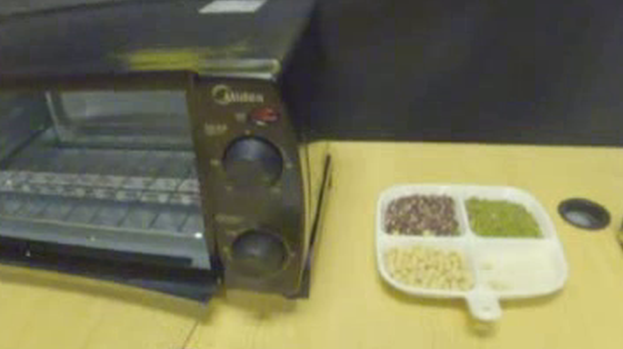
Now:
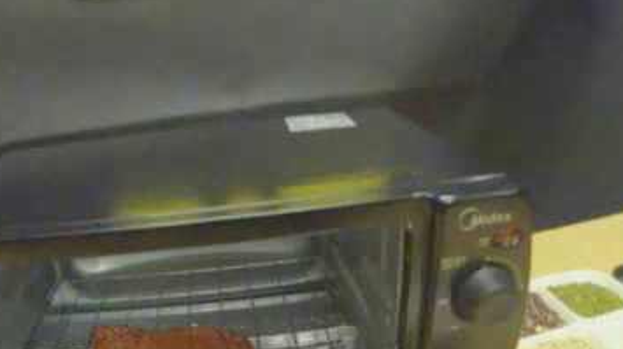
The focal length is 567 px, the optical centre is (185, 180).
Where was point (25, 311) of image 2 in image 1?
[5, 139]
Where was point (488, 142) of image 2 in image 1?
[494, 50]
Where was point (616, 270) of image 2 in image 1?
[563, 202]
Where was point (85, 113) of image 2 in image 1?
out of view
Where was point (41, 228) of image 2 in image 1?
out of view
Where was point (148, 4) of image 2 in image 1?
out of view
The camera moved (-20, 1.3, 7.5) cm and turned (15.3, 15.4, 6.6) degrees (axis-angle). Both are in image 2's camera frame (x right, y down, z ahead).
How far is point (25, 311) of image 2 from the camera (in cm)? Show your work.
Same point in image 1: (5, 139)
Lens distortion: too large to triangulate
Estimated depth: about 39.5 cm
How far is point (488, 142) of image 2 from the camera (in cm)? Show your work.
Same point in image 1: (494, 50)
Lens distortion: too large to triangulate
Estimated depth: about 62.0 cm
